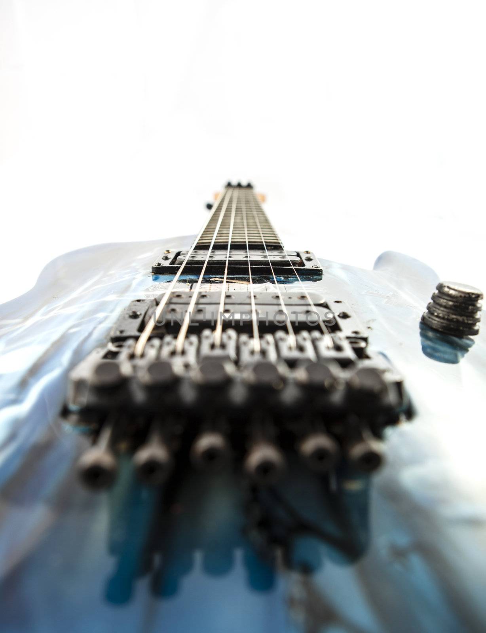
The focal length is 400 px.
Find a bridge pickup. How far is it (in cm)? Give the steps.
Position in the image: (242, 315)
Opposite edges: (121, 315), (358, 319)
Size in pixels = sqrt((358 - 121)^2 + (319 - 315)^2) = 237 px
Physical size: about 8.6 cm
Distance from the camera = focal length * physical size / size in pixels = 400 * 8.6 / 237 = 14.5 cm
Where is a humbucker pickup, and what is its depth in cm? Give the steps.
Position in the image: (240, 262)
Opposite edges: (156, 261), (320, 265)
Size in pixels = sqrt((320 - 156)^2 + (265 - 261)^2) = 164 px
Physical size: about 8.6 cm
Distance from the camera = focal length * physical size / size in pixels = 400 * 8.6 / 164 = 21.0 cm
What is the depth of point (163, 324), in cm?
13.9
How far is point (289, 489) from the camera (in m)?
0.101
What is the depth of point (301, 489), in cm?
10.1
